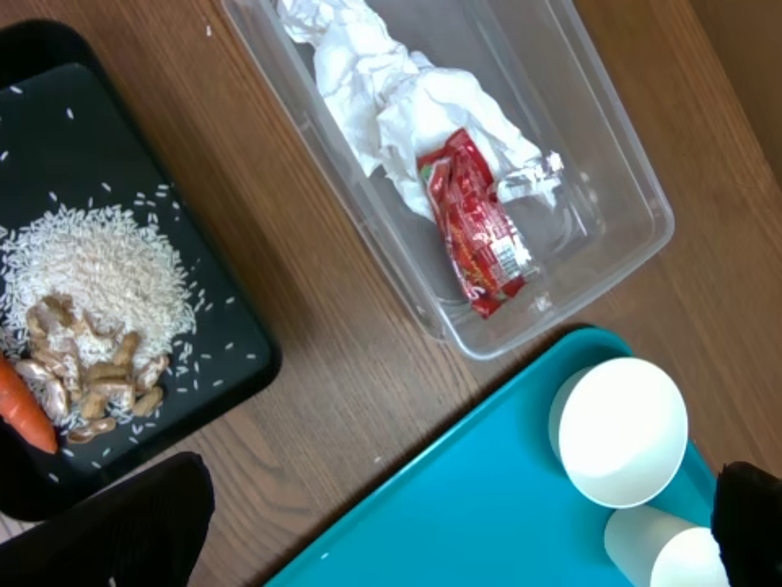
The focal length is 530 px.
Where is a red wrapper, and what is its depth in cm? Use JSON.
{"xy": [489, 255], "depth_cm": 41.4}
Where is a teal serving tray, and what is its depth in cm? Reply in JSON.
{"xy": [479, 519], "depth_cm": 43.9}
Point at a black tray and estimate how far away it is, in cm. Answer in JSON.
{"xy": [77, 152], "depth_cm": 35.7}
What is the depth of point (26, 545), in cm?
6.1
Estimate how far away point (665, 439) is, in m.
0.45
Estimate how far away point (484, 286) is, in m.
0.41
